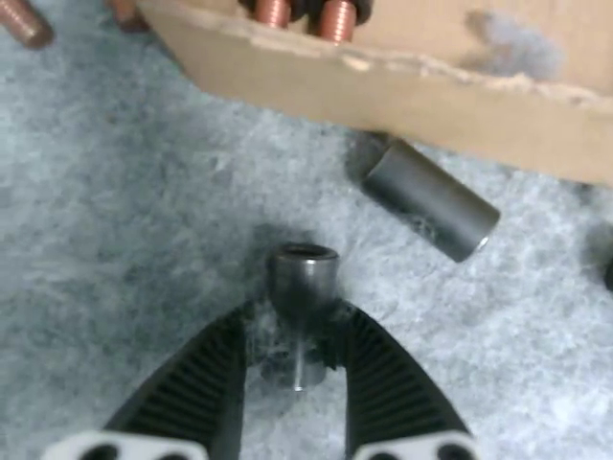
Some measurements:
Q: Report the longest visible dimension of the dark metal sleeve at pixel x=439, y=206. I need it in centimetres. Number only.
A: 3
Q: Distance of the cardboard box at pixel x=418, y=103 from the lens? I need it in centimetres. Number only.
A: 10
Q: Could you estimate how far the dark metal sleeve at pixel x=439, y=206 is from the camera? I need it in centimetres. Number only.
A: 11
